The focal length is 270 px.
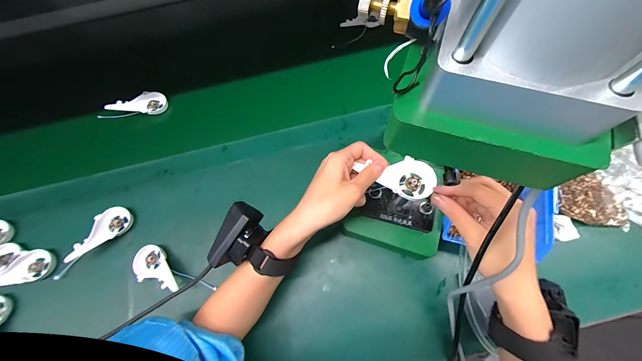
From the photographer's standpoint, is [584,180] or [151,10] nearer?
[584,180]

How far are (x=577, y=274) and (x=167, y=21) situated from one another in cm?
119.9

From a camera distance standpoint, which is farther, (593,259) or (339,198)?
(593,259)

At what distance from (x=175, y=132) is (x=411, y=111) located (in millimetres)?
604

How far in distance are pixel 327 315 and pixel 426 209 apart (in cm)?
20.0

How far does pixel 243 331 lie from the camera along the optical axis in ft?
1.070

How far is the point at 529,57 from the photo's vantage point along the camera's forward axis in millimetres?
97

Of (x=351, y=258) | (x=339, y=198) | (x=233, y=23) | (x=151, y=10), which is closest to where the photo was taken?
(x=339, y=198)

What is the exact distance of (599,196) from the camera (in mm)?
387

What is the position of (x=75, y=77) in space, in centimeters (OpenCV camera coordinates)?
(-82.6, -34.8, 90.8)

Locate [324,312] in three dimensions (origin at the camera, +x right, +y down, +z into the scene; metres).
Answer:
(0.004, 0.186, 0.379)

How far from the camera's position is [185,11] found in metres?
0.940

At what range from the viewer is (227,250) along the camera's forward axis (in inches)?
11.26

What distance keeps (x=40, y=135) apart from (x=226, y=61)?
73.4 cm

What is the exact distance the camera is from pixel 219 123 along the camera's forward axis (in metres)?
0.659

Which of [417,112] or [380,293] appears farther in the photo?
[380,293]

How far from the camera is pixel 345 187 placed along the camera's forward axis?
26.6 cm

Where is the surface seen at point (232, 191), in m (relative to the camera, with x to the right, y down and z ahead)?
(-0.146, 0.017, 0.445)

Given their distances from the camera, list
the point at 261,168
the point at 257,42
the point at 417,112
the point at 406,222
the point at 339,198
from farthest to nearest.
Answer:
the point at 257,42
the point at 261,168
the point at 406,222
the point at 339,198
the point at 417,112

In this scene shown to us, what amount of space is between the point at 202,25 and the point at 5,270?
957 millimetres

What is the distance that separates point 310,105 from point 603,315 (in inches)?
26.96

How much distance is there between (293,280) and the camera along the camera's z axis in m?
0.389

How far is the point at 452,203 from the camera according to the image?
10.55 inches
